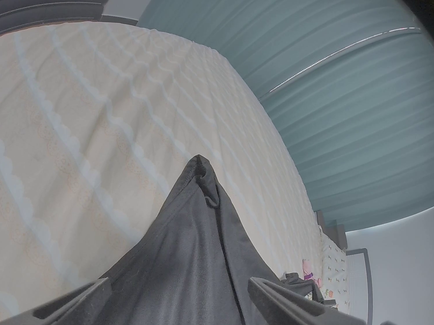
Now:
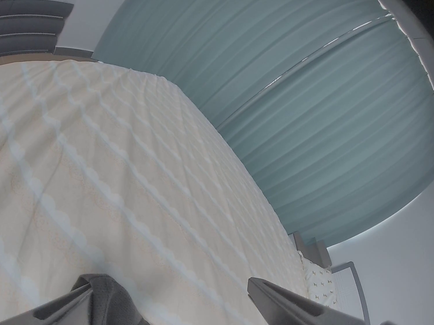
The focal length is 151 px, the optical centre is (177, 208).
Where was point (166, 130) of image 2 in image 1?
[225, 93]
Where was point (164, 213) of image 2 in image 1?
[233, 140]
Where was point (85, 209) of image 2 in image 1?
[198, 121]
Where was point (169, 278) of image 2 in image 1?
[237, 174]
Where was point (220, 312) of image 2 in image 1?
[262, 213]
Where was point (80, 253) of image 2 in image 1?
[199, 140]
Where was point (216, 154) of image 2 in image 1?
[258, 119]
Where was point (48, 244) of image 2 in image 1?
[185, 130]
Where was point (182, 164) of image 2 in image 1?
[238, 118]
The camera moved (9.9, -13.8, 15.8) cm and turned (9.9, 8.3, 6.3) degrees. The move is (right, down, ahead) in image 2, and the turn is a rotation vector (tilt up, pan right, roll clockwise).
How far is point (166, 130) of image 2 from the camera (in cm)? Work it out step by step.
Match in image 1: (225, 93)
Lens distortion: too large to triangulate
Estimated depth ≈ 41.4 cm
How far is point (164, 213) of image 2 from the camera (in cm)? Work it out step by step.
Match in image 1: (233, 140)
Lens distortion: too large to triangulate
Estimated depth ≈ 26.5 cm
